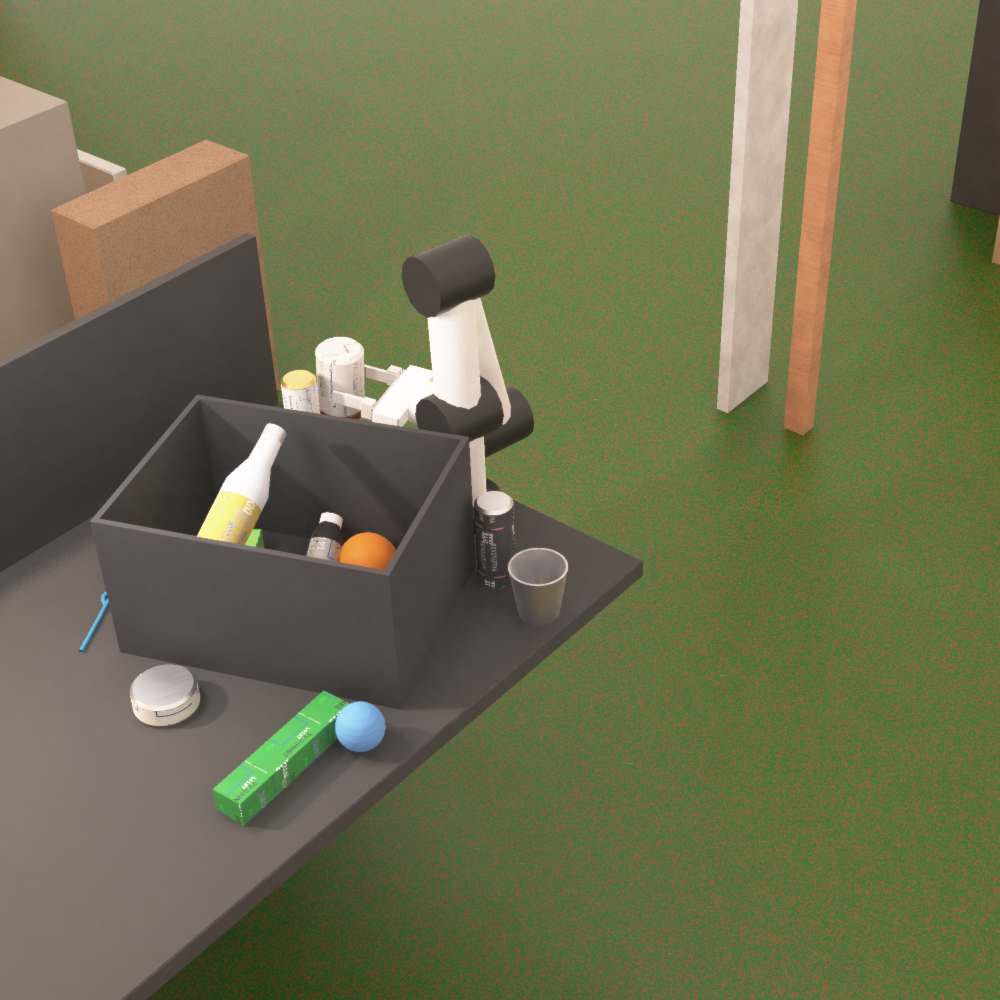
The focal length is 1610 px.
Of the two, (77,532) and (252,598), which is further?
(77,532)

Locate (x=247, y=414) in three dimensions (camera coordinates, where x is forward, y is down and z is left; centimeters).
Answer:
(222.1, -11.8, 34.8)

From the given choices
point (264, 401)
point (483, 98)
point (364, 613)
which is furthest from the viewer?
point (483, 98)

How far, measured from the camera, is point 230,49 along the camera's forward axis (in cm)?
568.1

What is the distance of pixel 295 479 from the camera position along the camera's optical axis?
7.431 ft

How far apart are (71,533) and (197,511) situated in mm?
215

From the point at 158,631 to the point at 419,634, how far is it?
343mm

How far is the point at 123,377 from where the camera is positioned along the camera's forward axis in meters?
2.407

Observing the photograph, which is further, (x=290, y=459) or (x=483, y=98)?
(x=483, y=98)

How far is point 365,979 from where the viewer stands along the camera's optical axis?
8.245ft

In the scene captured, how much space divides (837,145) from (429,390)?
1268 mm

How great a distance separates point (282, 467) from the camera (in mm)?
2259

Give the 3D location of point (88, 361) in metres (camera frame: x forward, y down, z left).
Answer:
(2.342, -0.202, 0.599)

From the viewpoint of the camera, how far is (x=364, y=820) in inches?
109.31

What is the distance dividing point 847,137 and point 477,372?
3.084 metres

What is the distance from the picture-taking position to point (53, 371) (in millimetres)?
2299

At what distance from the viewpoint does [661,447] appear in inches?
143.43
